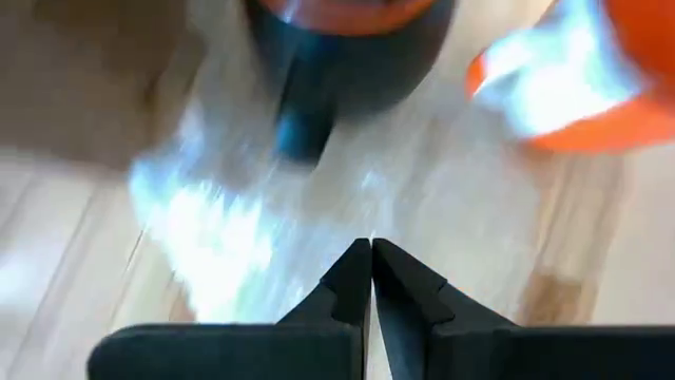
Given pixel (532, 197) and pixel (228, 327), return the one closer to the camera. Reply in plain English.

Comparing pixel (532, 197) with pixel (228, 327), the nearer to the camera is pixel (228, 327).

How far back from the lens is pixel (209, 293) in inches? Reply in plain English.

From the viewpoint of this photo, pixel (209, 293) is 8.3 inches away.

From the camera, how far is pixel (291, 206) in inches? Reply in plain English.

Judging by eye, pixel (291, 206) is 8.3 inches from the camera.

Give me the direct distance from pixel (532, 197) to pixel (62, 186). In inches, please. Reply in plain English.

Pixel (532, 197) and pixel (62, 186) are 11.8 inches apart.

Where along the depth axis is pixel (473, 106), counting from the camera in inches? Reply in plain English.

The estimated depth of pixel (473, 106) from the camera is 8.7 inches.

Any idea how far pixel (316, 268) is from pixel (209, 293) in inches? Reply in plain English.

The 3D distance between pixel (316, 268) and pixel (209, 293) comes to 2.7 inches.

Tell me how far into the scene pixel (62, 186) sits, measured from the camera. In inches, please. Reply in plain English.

The camera's distance to pixel (62, 186) comes out to 8.4 inches.

